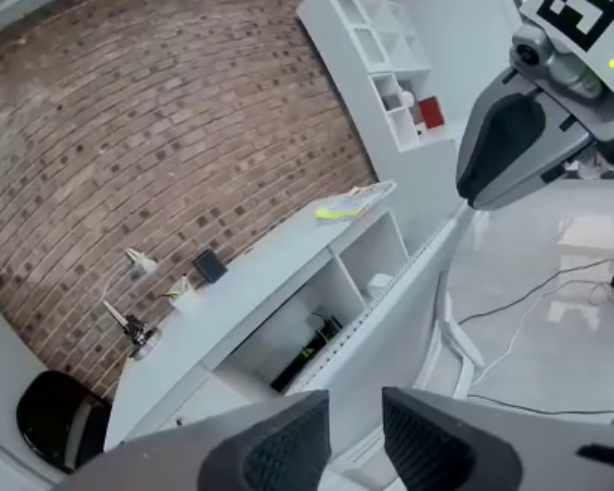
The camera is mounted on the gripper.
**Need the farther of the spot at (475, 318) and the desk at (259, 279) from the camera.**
the spot at (475, 318)

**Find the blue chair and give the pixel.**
not in the image

